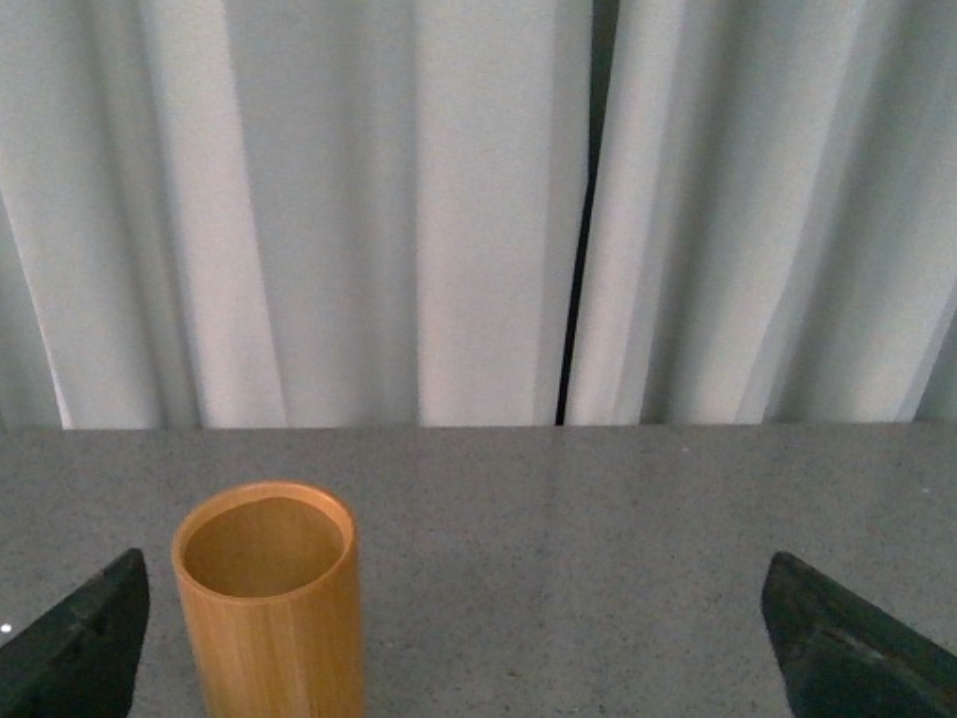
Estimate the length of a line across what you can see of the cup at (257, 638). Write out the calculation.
Actual span ~ 7.4 cm
Opposite edges: (193, 649), (361, 621)
Apparent span = sqrt((361 - 193)**2 + (649 - 621)**2) = 170 px
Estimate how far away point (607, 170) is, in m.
0.55
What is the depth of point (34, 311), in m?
0.60
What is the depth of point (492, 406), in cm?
64.7
